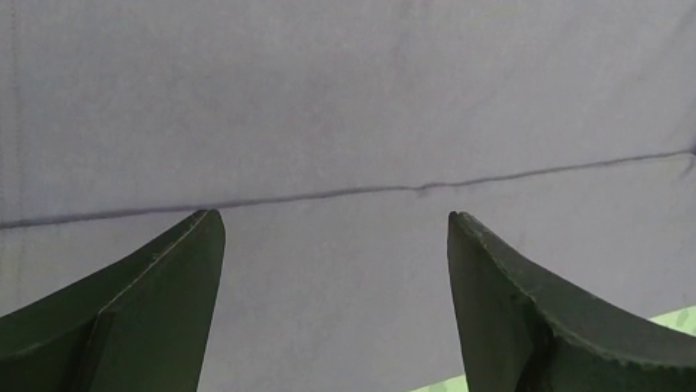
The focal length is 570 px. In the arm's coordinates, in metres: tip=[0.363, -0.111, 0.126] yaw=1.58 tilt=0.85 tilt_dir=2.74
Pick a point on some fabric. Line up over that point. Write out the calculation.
Fabric: pixel (341, 9)
Where the gripper would land: (236, 161)
Error right in the image: about 0.051 m
Error up in the image: about 0.070 m
Image right, in the arm's axes = (cos(yaw), sin(yaw)) = (cos(1.58), sin(1.58)) = (-0.009, 1.000)
Image up, in the arm's axes = (-sin(yaw), cos(yaw)) = (-1.000, -0.009)
Move = error right * image right + error up * image up = 0.051 * (-0.009, 1.000) + 0.070 * (-1.000, -0.009) = (-0.070, 0.050) m
Target = tip + move = (0.363, -0.111) + (-0.070, 0.050) = (0.293, -0.061) m
Distance to move = sqrt((-0.070)^2 + 0.050^2) = 0.086 m
Already lined up (within 0.02 m)? 0.086 >= 0.02, so no
